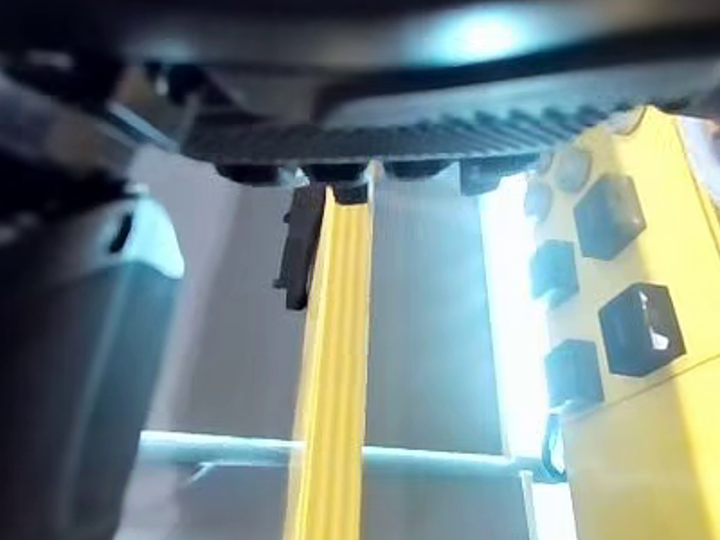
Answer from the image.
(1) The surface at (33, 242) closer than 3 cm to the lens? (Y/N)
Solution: N
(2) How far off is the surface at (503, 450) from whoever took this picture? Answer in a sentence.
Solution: The surface at (503, 450) lies at roughly 103.5 cm from the camera.
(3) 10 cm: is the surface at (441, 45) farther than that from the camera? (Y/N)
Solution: N
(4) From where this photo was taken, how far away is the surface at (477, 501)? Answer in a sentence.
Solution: Relative to the camera, the surface at (477, 501) sits at a depth of 97.1 cm.
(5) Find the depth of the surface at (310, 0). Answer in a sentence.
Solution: Looking through the camera, the surface at (310, 0) is about 4.8 cm away.
